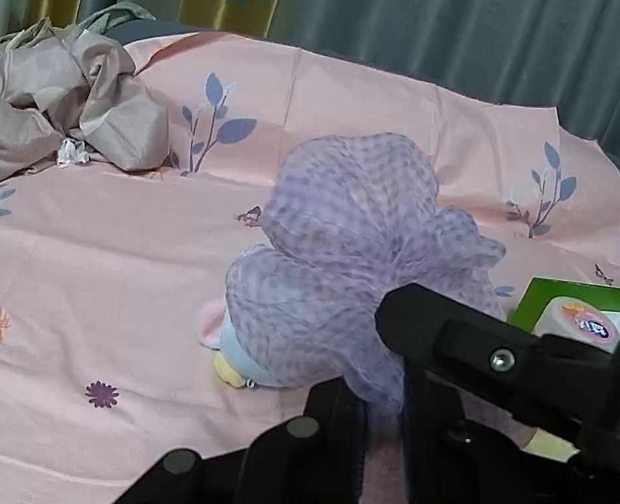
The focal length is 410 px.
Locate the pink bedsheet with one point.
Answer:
(62, 410)

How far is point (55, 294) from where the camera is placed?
0.944ft

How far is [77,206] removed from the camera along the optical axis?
0.398 metres

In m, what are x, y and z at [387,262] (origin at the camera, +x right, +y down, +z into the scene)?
(0.023, 0.003, 0.120)

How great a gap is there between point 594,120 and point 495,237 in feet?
3.085

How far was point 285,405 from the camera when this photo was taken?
0.262m

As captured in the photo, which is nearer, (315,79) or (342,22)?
(315,79)

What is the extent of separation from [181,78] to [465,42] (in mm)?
801

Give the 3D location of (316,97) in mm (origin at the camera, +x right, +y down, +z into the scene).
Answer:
(4, -232, 580)

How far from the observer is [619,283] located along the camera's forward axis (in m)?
0.575

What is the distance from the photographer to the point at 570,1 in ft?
2.817

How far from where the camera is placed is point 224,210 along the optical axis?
47.4 centimetres

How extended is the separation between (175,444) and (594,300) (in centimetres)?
43.2

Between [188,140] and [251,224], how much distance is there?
0.218 meters

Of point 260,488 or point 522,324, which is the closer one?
point 260,488

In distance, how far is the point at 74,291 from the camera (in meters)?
0.298

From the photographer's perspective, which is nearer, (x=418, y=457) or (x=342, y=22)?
(x=418, y=457)

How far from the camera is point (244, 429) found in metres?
0.238
